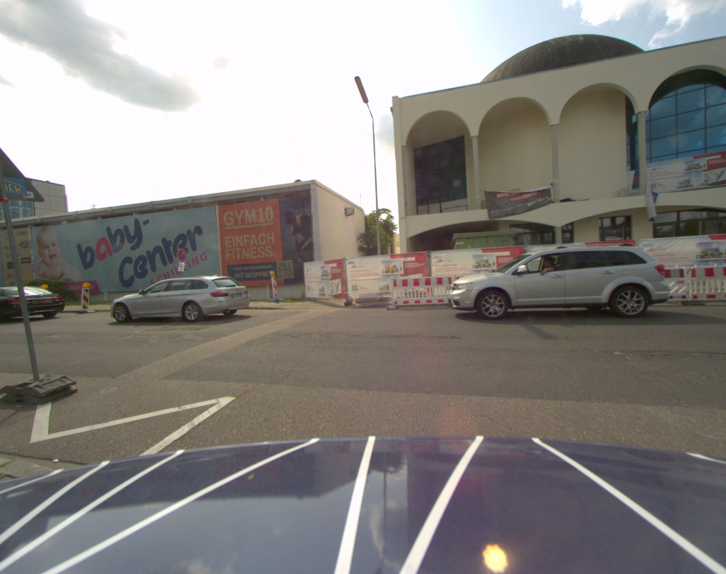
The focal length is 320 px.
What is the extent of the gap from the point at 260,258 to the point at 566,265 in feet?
64.1

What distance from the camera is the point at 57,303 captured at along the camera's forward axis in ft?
46.5

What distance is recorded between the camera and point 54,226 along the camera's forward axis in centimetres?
2764

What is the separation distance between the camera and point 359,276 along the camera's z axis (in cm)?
1324

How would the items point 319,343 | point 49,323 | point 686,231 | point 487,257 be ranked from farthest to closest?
point 686,231
point 49,323
point 487,257
point 319,343

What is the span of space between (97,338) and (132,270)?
19.9 m

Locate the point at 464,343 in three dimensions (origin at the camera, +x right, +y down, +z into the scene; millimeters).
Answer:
(1994, 1097, 6220)

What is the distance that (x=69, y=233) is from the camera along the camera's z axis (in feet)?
89.5

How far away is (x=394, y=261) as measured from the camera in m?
12.7

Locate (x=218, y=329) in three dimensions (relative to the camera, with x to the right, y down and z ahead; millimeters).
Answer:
(-4212, 1239, 9491)

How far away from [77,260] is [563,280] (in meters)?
34.8

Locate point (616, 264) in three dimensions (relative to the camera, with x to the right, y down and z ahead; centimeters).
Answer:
(667, -59, 816)

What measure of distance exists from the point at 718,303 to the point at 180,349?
548 inches

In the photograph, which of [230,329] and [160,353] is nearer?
[160,353]

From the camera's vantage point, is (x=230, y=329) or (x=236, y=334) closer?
(x=236, y=334)

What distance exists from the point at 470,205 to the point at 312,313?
16213mm

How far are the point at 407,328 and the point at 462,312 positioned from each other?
1.40m

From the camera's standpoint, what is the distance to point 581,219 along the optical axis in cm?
1699

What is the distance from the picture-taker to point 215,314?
10071mm

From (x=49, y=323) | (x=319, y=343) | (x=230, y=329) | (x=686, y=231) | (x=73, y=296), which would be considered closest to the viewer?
(x=319, y=343)

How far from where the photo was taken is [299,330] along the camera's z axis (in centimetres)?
844

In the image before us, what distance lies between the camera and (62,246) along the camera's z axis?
2760 centimetres

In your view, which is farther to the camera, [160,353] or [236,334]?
[236,334]
